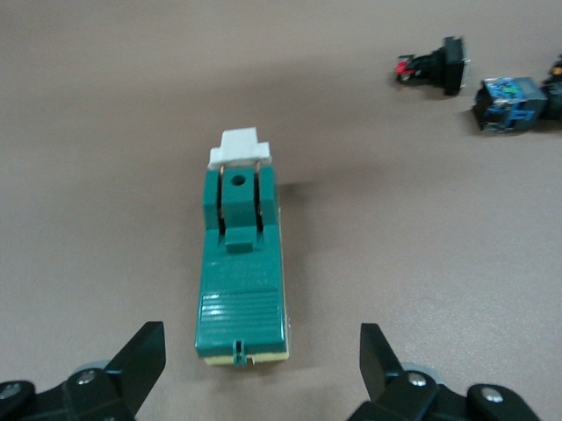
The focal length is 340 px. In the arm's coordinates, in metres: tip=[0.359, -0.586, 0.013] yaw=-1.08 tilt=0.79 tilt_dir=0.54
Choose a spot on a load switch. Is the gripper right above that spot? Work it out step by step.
Load switch: pixel (241, 263)
Spot straight below the gripper: (262, 342)
Error right in the image ≈ -0.012 m
Error up in the image ≈ 0.041 m
Image right, in the arm's axes = (cos(yaw), sin(yaw)) = (cos(-1.08), sin(-1.08)) = (0.471, -0.882)
Image up, in the arm's axes = (-sin(yaw), cos(yaw)) = (0.882, 0.471)
Move = error right · image right + error up · image up = -0.012 · (0.471, -0.882) + 0.041 · (0.882, 0.471) = (0.031, 0.030) m
Target = tip + move = (0.359, -0.586) + (0.031, 0.030) = (0.390, -0.556) m
Length of the move = √(0.031² + 0.030²) = 0.043 m
Lined up (within 0.02 m)? 0.043 ≥ 0.02, so no
